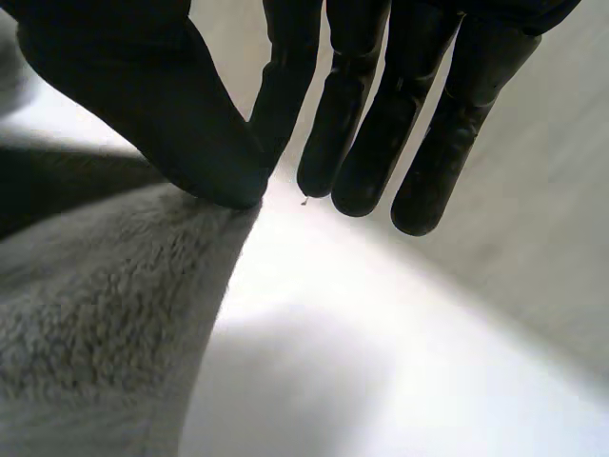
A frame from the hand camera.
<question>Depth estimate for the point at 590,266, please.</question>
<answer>18.1 in</answer>
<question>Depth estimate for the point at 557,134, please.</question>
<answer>18.2 in</answer>
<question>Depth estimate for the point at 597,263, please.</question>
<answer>18.0 in</answer>
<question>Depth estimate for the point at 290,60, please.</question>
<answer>5.7 in</answer>
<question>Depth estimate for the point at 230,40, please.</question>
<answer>29.4 in</answer>
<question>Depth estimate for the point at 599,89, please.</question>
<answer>16.9 in</answer>
